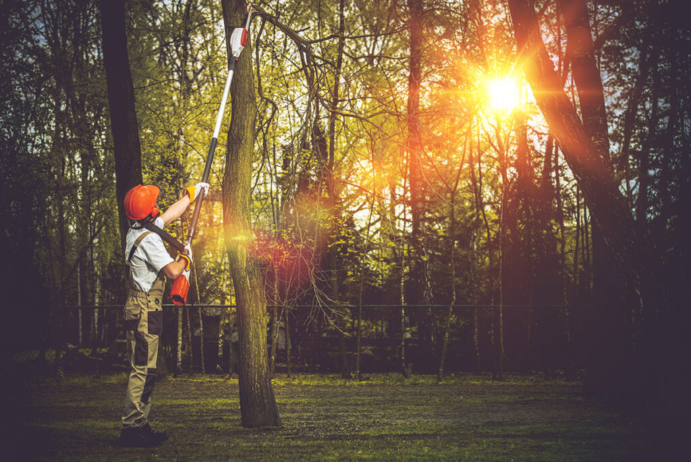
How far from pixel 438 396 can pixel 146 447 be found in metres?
6.08

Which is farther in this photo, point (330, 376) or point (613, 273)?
point (330, 376)

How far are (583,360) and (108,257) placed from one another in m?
16.0

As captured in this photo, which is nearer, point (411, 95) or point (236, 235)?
point (236, 235)

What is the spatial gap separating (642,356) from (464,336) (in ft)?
31.0

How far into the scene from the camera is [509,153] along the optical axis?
1881 centimetres

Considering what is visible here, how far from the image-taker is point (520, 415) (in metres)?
7.85

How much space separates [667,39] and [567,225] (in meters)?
12.1

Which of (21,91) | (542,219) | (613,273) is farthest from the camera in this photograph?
(542,219)

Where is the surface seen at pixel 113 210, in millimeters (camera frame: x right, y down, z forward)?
(-6681, -591, 16891)

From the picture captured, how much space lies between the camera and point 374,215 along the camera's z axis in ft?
49.8

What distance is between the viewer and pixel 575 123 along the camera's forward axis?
363 inches

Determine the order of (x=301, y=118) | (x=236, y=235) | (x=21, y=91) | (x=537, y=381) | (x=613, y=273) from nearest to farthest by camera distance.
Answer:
(x=236, y=235)
(x=301, y=118)
(x=613, y=273)
(x=21, y=91)
(x=537, y=381)

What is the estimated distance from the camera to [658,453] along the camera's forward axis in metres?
5.36

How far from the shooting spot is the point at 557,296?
18.1m

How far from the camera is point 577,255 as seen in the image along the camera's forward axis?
19.2m

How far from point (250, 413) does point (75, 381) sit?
7821 millimetres

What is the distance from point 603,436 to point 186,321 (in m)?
13.0

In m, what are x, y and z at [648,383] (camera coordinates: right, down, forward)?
(4.10, 2.07, 7.95)

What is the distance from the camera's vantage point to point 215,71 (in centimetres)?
1516

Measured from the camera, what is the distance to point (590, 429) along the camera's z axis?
6.66 meters

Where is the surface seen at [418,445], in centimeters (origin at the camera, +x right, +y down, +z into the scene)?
(70, 205, 563)
